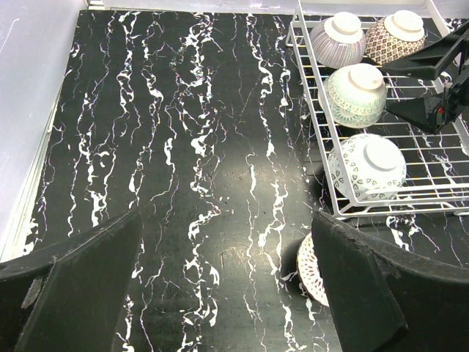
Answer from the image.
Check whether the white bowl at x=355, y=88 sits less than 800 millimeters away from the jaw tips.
Yes.
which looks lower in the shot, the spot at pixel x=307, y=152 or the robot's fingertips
The robot's fingertips.
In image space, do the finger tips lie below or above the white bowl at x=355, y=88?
Below.
